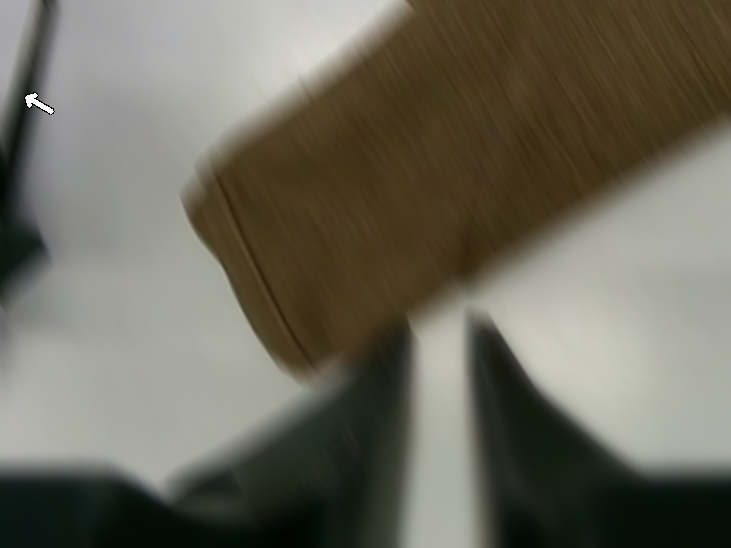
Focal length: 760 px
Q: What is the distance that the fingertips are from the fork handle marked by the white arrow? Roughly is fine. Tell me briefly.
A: The fork handle marked by the white arrow lies roughly 0.26 m from the fingertips.
